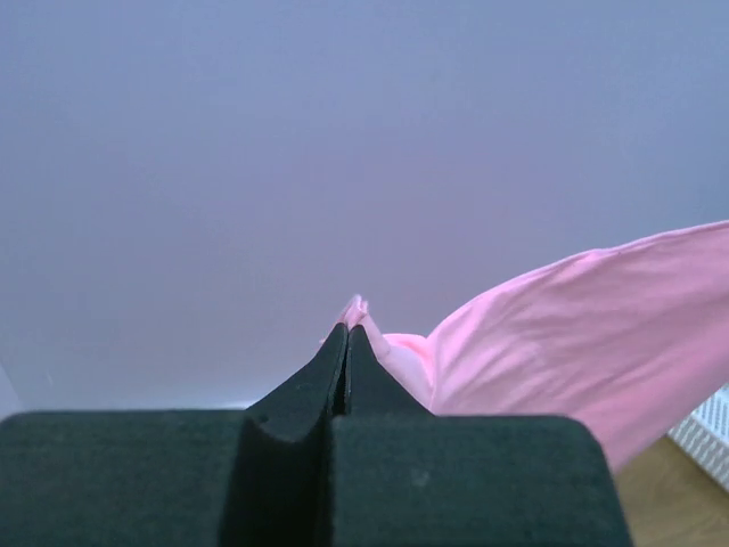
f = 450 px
From the lens, the point at x=265, y=239 is about 54.1 cm away.
Relative to the point at x=237, y=60, the point at x=147, y=220 is further back by 6.8 cm.
Going straight from the point at x=147, y=220 to the point at x=265, y=239 covers 13.1 cm.
The camera's distance to the point at x=382, y=29 comes out to 43.6 cm.
